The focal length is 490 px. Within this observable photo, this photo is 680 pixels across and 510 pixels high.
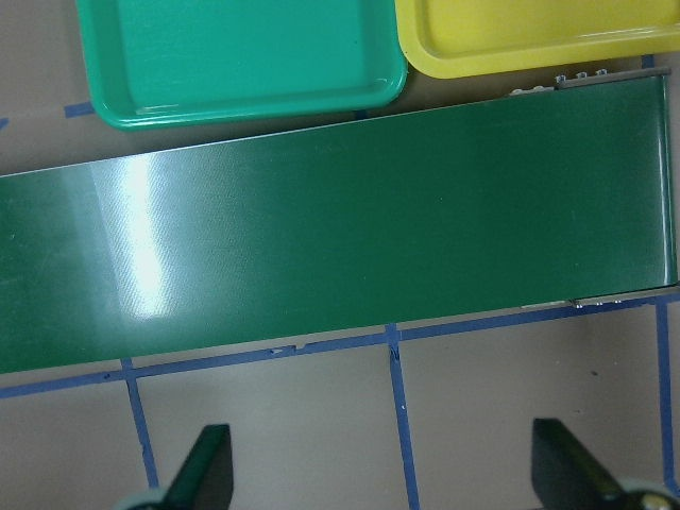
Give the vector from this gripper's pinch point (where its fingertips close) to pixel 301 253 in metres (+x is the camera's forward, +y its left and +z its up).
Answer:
(0.205, 0.042, 0.059)

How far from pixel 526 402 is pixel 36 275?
0.424 metres

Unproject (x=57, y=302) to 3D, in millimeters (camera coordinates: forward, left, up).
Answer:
(377, 217, -36)

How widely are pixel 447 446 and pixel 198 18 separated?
0.434 meters

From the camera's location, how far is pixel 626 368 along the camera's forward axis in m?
0.442

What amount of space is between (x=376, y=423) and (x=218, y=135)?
0.295 meters

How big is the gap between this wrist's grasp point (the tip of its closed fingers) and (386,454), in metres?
0.331

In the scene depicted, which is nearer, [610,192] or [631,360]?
[610,192]

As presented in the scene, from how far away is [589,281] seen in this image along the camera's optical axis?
1.183ft

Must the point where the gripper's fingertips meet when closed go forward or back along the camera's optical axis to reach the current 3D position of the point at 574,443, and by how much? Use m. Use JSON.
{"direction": "back", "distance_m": 0.033}

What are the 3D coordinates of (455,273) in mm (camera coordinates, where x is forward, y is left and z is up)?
(363, -83, -14)

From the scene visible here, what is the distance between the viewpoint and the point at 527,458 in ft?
1.509

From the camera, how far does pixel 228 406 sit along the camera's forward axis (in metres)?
0.460

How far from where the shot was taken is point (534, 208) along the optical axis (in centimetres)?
35.6

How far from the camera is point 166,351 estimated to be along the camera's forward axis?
379mm

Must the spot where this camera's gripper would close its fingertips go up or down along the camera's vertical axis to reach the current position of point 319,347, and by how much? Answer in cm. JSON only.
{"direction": "down", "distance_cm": 2.7}

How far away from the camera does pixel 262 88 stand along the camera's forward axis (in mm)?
411

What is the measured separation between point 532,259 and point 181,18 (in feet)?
1.107

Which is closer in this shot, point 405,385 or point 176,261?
point 176,261

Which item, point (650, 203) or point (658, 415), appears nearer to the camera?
point (650, 203)

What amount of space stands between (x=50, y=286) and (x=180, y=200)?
4.80 inches

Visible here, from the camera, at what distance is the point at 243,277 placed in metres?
0.369

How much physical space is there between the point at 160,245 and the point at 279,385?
172 mm

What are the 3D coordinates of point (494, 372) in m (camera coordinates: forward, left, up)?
(0.446, -0.138, -0.106)

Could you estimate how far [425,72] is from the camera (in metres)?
0.381
